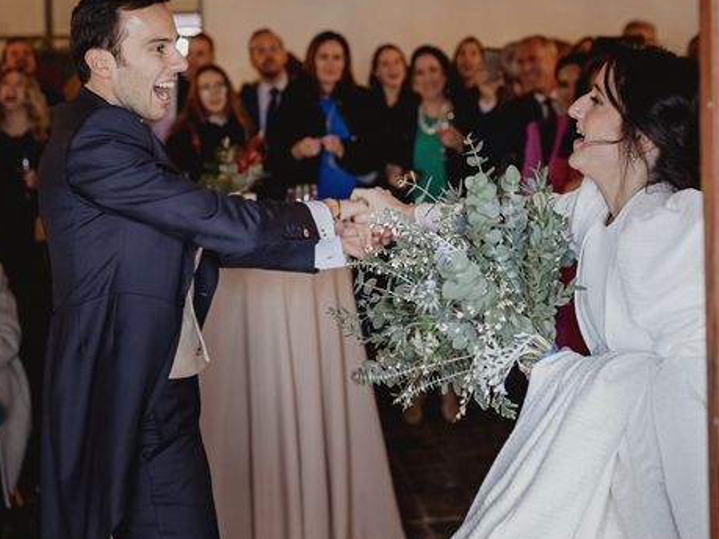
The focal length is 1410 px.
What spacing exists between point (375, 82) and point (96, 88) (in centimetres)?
448

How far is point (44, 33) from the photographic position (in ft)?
33.7

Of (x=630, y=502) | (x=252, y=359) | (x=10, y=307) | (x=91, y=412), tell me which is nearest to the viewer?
(x=630, y=502)

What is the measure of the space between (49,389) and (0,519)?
271 centimetres

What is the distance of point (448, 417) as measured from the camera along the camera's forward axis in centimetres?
698

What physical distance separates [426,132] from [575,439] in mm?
5005

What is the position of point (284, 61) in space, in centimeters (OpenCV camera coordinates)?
(-39, -107, 732)

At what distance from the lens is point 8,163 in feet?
21.4

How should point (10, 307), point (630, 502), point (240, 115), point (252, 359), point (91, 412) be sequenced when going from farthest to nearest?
point (240, 115), point (10, 307), point (252, 359), point (91, 412), point (630, 502)

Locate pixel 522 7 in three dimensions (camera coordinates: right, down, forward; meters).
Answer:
(1.20, -1.93, 10.33)

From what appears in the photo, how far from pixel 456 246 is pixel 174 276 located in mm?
671

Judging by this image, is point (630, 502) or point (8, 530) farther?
point (8, 530)

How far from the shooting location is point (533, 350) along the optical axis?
254 centimetres

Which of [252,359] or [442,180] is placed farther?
[442,180]

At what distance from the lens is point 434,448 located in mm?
6401

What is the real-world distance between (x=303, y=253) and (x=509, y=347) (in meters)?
0.72

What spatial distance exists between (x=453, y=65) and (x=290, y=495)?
456 cm

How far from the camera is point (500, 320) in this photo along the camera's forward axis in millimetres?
2486

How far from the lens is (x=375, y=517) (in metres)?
4.32

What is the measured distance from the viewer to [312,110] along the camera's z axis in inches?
271

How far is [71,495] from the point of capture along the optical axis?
2.90 m

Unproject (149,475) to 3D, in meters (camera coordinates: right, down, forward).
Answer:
(-0.43, 0.42, 2.91)

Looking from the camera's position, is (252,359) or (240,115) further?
(240,115)
